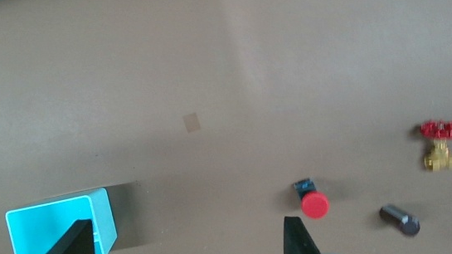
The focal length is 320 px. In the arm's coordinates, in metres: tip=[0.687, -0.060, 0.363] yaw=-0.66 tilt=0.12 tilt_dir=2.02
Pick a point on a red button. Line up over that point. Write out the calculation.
Red button: pixel (316, 204)
Spot straight below the gripper: (228, 133)
Error right in the image ~ 0.127 m
Error up in the image ~ -0.093 m
Image right, in the arm's axes = (cos(yaw), sin(yaw)) = (cos(-0.66), sin(-0.66)) = (0.790, -0.613)
Image up, in the arm's axes = (-sin(yaw), cos(yaw)) = (0.613, 0.790)
Move = error right * image right + error up * image up = 0.127 * (0.790, -0.613) + (-0.093) * (0.613, 0.790) = (0.043, -0.151) m
Goal = tip + move = (0.687, -0.060) + (0.043, -0.151) = (0.730, -0.211) m
Length of the move = sqrt(0.043**2 + (-0.151)**2) = 0.157 m
Lined up before the move (within 0.02 m)? 0.157 >= 0.02, so no
